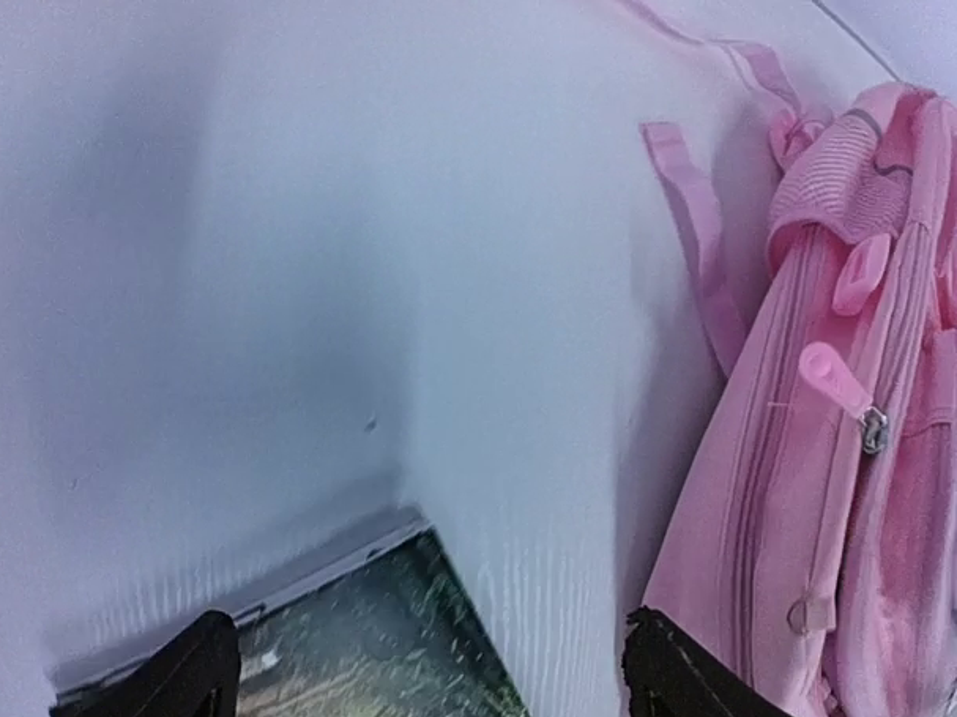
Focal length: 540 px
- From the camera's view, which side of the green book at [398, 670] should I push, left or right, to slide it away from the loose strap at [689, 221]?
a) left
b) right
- b
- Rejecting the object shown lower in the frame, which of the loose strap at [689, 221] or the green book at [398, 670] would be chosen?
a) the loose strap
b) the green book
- a
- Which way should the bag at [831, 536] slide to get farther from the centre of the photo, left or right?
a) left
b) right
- b
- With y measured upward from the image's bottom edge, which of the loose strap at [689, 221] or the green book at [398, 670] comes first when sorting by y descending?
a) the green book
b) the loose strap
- b
